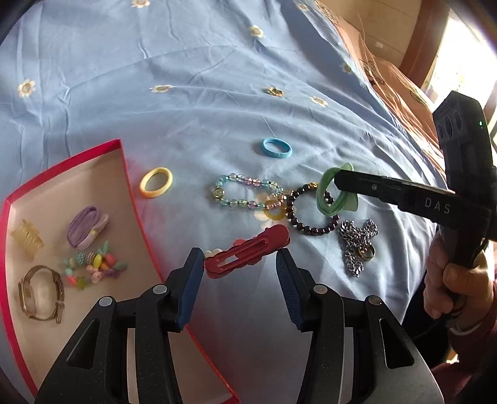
I'm curious how wide the red clip is. (in inches) Answer in JSON. -> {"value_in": 0.6}
Which one is more in the foreground, the red clip or the blue flowered sheet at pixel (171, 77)? Answer in JSON. -> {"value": "red clip"}
Distance, the green scrunchie at pixel (347, 201) to the red clip at pixel (275, 237) in inches? Answer in JSON. -> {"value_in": 3.4}
Please estimate the real-world length of the red clip, taking its longest visible dimension. (in inches) Answer in JSON. -> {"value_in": 2.3}
Find the depth of the green scrunchie. (in inches) Answer in JSON. -> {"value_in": 6.1}
